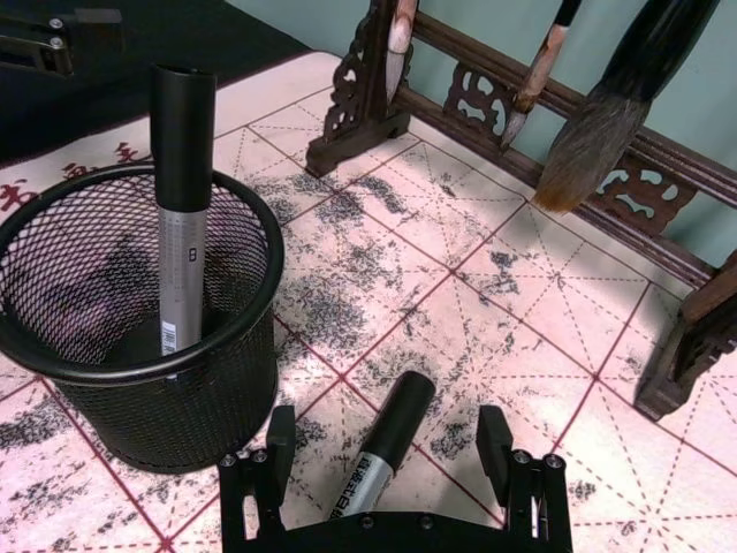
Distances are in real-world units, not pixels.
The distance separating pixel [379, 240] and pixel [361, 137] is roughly 8.5 cm.
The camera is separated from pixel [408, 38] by 25.1 cm.
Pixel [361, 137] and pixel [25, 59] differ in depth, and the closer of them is pixel [25, 59].
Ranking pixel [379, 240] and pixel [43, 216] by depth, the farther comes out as pixel [379, 240].
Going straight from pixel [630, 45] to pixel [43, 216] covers 22.6 cm.
